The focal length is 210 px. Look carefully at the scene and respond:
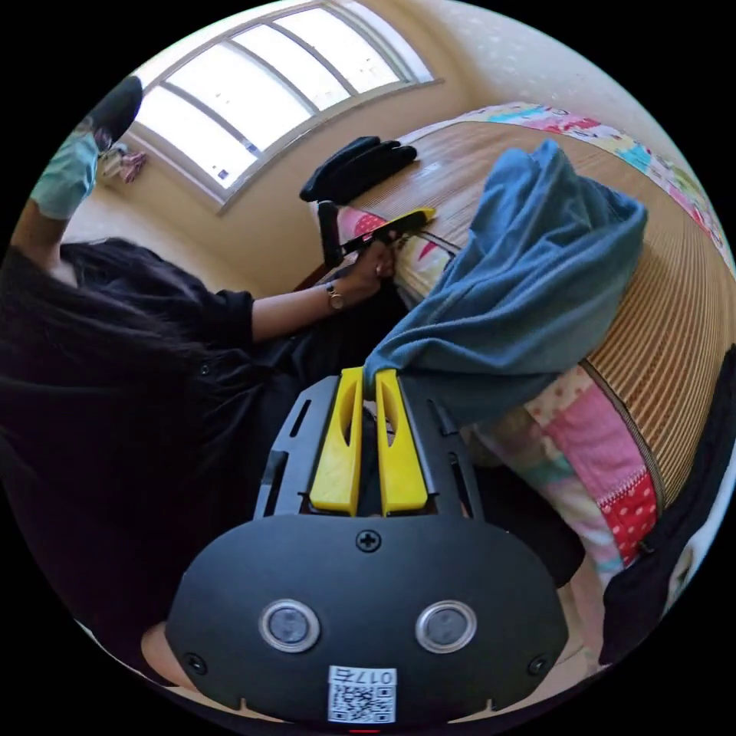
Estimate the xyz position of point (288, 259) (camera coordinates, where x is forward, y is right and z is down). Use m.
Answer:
(1.417, -0.589, -0.874)

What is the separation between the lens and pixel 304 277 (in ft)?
5.278

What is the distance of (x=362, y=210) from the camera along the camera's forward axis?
1.498 ft

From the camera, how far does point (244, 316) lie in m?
0.320

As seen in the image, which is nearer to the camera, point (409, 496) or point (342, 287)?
point (409, 496)

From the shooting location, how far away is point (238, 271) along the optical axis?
131.1cm

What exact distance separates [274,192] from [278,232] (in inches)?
11.47

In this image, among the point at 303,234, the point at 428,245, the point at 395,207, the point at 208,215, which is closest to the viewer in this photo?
the point at 428,245

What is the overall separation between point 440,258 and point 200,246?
62.80 inches

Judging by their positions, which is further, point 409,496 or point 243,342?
point 243,342

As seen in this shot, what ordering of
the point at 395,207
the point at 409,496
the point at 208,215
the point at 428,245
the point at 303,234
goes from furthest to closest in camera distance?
1. the point at 303,234
2. the point at 208,215
3. the point at 395,207
4. the point at 428,245
5. the point at 409,496

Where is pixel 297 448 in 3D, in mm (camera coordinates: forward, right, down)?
(74, -25, 27)

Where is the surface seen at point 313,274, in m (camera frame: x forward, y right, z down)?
(1.619, -0.441, -0.835)

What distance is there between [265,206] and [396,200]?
1177 millimetres

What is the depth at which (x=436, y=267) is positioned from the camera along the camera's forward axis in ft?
0.889

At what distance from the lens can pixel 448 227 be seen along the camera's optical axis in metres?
0.292

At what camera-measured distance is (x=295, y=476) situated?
65mm

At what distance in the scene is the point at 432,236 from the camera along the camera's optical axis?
0.962ft

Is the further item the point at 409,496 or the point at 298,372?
the point at 298,372

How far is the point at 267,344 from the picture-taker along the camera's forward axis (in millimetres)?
353

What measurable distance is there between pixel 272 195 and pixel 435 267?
1.417 meters

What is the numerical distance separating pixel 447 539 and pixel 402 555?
0.042 ft

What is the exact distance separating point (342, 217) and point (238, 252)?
1172mm
